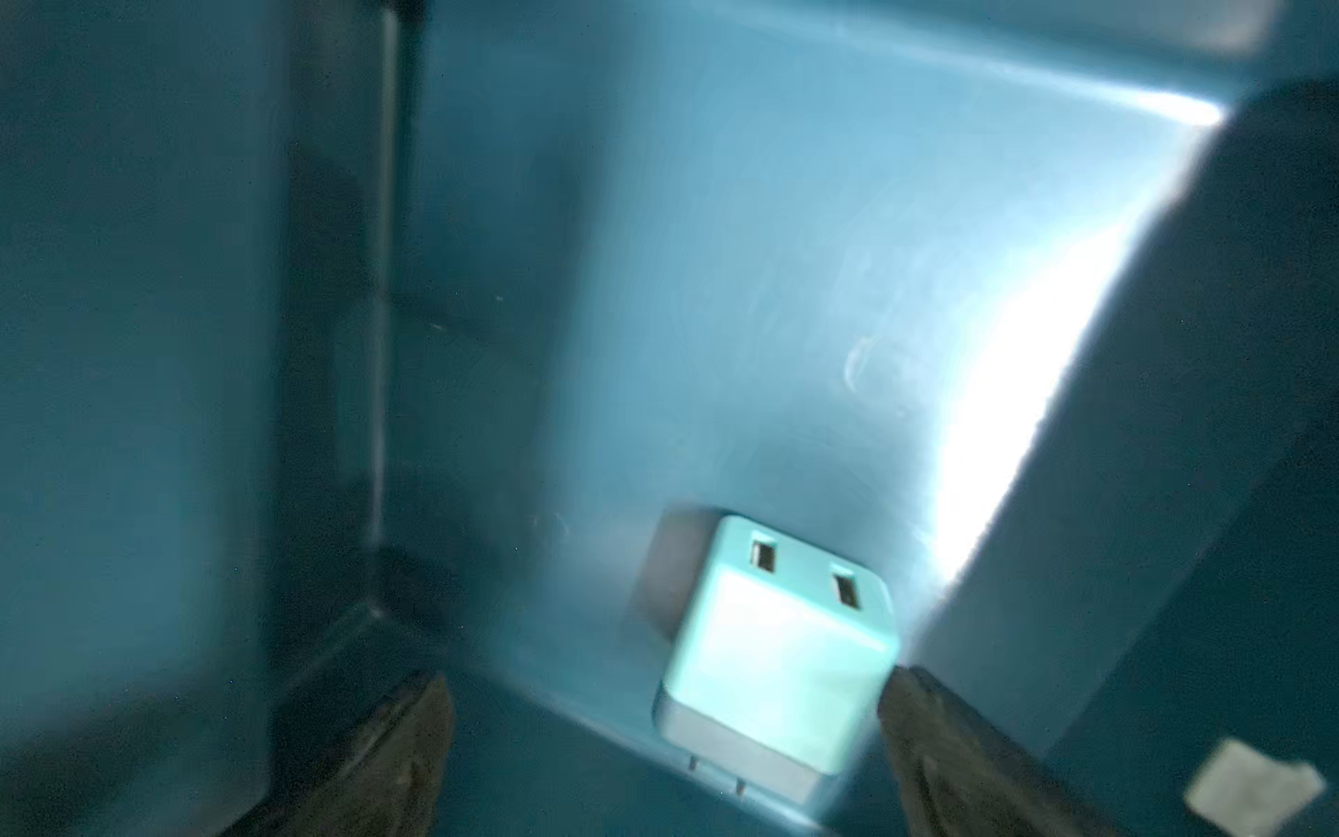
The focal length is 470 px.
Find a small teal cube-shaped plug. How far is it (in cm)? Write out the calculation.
Location: (779, 646)
Edges: (679, 623), (875, 705)
Size in the image = √((875 − 679)² + (705 − 623)²) = 212 px
Physical size ≈ 4.0 cm
Depth = focal length × physical size ÷ size in the image = 470 × 4.0 ÷ 212 = 8.9 cm
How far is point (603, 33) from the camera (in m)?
0.093
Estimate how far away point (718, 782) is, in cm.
14.1
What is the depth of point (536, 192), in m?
0.106
